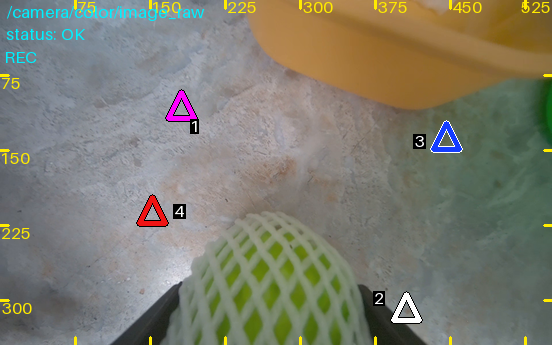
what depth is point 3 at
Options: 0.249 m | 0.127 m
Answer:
0.127 m
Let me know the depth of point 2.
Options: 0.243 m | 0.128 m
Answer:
0.128 m
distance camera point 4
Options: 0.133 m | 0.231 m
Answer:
0.133 m
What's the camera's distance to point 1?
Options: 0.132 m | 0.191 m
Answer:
0.132 m
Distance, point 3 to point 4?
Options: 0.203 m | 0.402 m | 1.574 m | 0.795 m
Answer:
0.203 m
